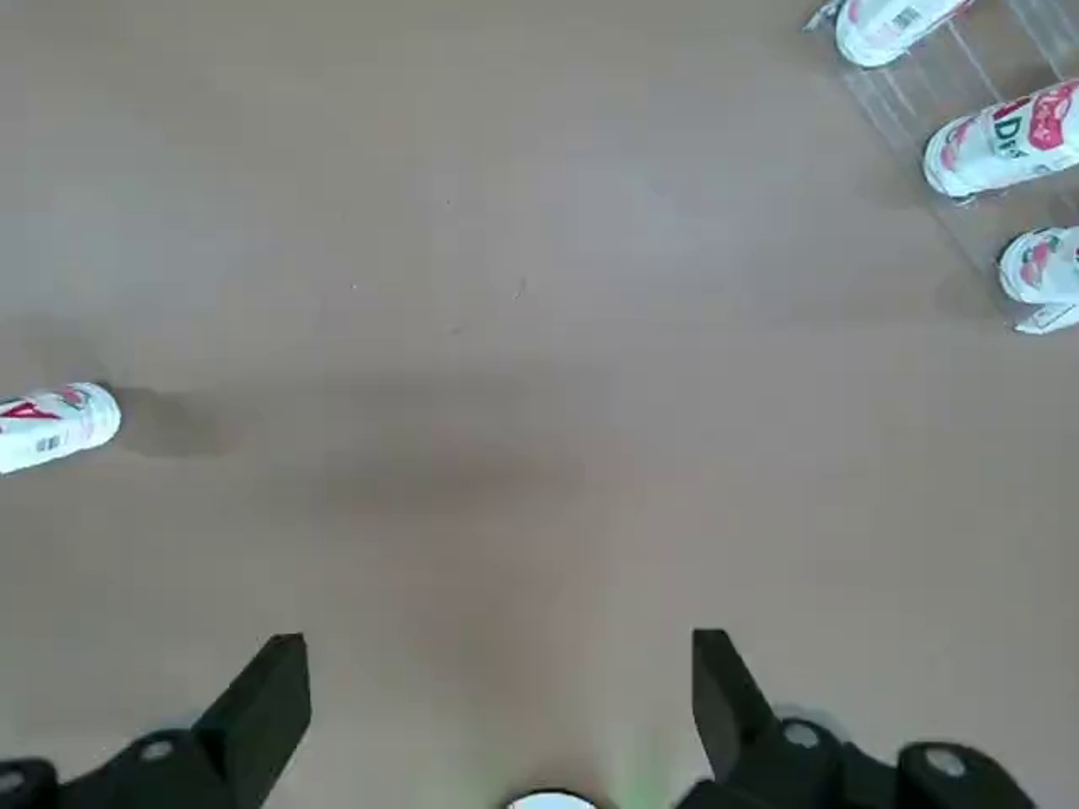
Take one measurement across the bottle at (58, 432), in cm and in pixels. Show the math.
Actual size ≈ 6.1 cm
Edges: (49, 392), (64, 457)
Size in the image = √((64 − 49)² + (457 − 392)²) = 67 px
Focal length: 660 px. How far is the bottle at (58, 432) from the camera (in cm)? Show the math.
Distance from the camera = focal length × actual size ÷ size in the image = 660 × 6.1 ÷ 67 = 60.1 cm
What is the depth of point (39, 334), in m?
0.651
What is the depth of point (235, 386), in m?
0.652
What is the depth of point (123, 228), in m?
0.627
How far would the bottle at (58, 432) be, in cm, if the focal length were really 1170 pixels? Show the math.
Distance from the camera = focal length × actual size ÷ size in the image = 1170 × 6.1 ÷ 67 = 106.5 cm
